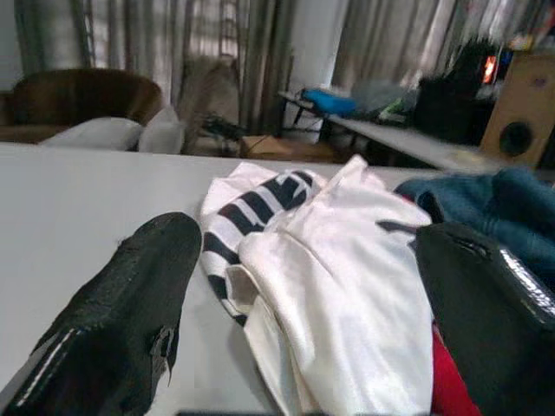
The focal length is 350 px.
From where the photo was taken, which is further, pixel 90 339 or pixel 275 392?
pixel 275 392

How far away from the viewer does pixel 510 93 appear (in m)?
1.005

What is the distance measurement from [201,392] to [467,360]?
174mm

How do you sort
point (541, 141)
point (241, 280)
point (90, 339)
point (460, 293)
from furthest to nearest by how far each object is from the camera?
point (541, 141) > point (241, 280) > point (460, 293) > point (90, 339)

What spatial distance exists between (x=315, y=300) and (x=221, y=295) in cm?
9.0

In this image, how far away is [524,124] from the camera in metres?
0.975

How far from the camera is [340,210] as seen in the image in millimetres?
332

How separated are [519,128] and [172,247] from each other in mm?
1172

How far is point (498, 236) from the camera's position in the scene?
0.328 m

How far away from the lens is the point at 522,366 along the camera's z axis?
62 mm

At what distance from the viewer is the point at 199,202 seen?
1.472 feet

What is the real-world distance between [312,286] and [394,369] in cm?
7.5

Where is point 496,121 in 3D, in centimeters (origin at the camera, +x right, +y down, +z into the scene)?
(65.1, -25.7, 104.9)

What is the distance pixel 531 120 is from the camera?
958 millimetres

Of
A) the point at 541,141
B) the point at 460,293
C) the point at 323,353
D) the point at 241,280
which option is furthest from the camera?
the point at 541,141

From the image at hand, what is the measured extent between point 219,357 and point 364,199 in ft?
0.653

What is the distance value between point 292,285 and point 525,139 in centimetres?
102.5

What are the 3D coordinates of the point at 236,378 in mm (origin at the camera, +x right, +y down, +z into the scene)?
(-28, 107, 218)

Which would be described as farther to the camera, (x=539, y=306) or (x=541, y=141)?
(x=541, y=141)

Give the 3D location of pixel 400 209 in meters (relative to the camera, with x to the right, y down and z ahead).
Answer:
(0.112, 0.002, 0.328)

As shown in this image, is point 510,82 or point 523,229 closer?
point 523,229

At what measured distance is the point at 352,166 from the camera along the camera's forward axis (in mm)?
426

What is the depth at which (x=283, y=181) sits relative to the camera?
1.391 ft
